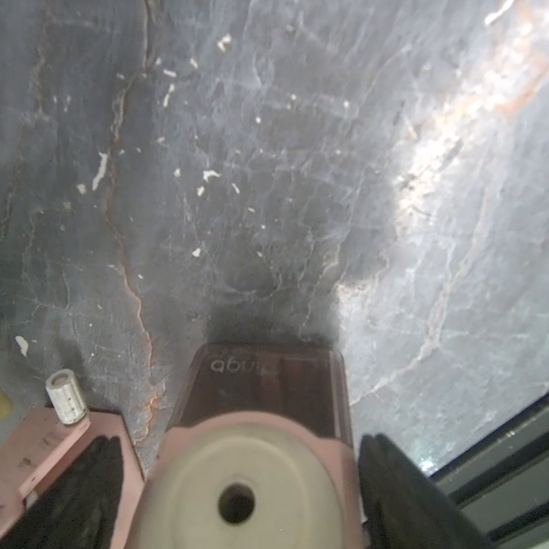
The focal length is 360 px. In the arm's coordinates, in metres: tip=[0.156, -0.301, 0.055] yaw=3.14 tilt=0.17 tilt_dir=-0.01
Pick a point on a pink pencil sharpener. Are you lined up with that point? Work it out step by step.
Pink pencil sharpener: pixel (245, 500)
Spot straight below the gripper: (237, 449)
Offset right in the picture ≈ 0.004 m
Offset up in the picture ≈ 0.000 m
Picture right, in the arm's axes = (cos(yaw), sin(yaw)) = (cos(3.14), sin(3.14)) = (-1.000, 0.002)
Picture up, in the arm's axes = (-sin(yaw), cos(yaw)) = (-0.002, -1.000)
Move = offset right × picture right + offset up × picture up = 0.004 × (-1.000, 0.002) + 0.000 × (-0.002, -1.000) = (-0.004, 0.000) m
Target = tip + move = (0.156, -0.301) + (-0.004, 0.000) = (0.152, -0.301) m
Length of the move = √((-0.004)² + 0.000²) = 0.004 m
Lined up (within 0.02 m)? 0.004 < 0.02, so yes
